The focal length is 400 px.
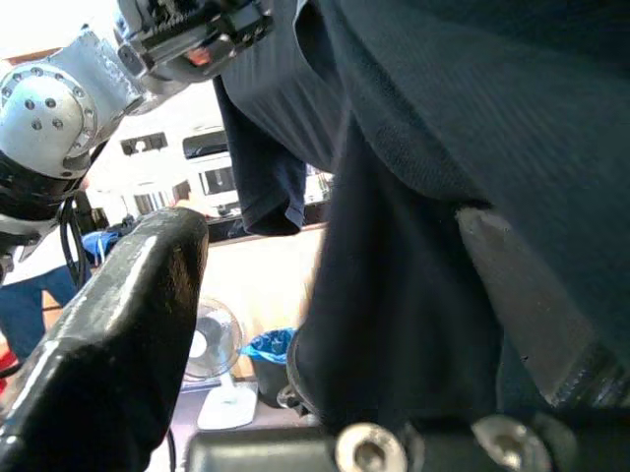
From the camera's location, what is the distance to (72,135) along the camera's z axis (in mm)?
223

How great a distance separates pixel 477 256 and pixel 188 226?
0.062m

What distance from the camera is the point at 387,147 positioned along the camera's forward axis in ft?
0.310

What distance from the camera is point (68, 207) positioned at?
257 millimetres

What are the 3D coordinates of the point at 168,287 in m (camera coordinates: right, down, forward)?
(-0.026, 0.010, 0.069)

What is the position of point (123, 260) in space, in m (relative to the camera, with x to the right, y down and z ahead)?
(-0.032, 0.005, 0.067)

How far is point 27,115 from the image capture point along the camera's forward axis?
217 mm

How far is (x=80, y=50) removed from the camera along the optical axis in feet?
0.689

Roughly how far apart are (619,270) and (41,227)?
29.7 cm

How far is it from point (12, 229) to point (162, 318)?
24.6 centimetres

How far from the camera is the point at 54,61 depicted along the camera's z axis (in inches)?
8.73

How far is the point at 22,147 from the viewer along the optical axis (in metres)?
0.222

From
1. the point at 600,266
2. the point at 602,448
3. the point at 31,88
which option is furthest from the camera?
the point at 31,88

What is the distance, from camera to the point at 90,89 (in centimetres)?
21.7

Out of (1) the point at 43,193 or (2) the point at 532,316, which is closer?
(2) the point at 532,316

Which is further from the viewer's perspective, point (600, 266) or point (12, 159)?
point (12, 159)

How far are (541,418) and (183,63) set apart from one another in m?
0.222

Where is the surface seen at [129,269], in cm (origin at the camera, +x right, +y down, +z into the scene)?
(-3.1, 0.7, 6.5)

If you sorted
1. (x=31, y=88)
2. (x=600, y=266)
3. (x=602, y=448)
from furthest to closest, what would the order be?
(x=31, y=88) → (x=600, y=266) → (x=602, y=448)

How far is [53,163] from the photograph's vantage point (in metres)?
0.229

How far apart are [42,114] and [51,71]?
1.00 inches

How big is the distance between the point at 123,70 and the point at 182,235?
181 millimetres

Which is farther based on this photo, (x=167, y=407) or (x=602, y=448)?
(x=167, y=407)
